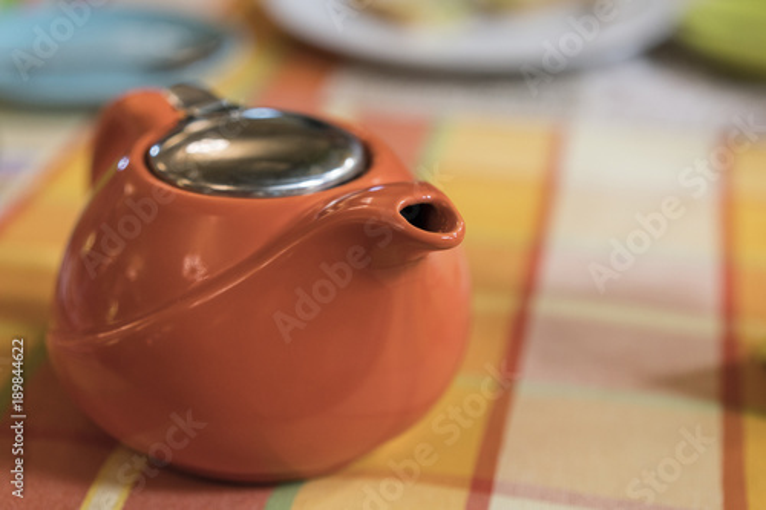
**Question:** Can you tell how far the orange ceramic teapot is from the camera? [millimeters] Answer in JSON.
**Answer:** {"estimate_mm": 486}

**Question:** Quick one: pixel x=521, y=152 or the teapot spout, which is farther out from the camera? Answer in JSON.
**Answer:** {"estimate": "pixel x=521, y=152"}

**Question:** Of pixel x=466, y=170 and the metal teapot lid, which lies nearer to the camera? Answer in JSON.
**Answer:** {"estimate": "metal teapot lid"}

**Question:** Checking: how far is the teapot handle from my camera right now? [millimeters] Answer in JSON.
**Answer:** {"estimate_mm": 576}

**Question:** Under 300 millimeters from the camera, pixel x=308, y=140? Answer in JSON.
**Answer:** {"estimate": false}

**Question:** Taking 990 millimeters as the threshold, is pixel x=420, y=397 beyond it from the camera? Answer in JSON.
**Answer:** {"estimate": false}

